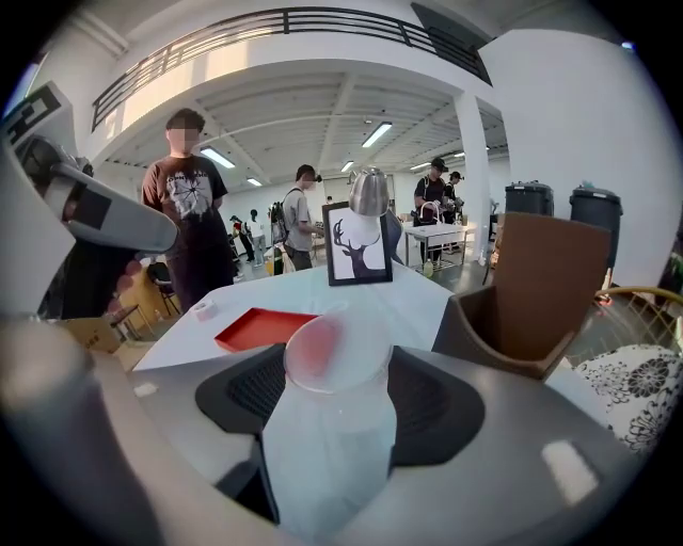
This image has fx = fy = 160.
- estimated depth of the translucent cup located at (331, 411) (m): 0.13
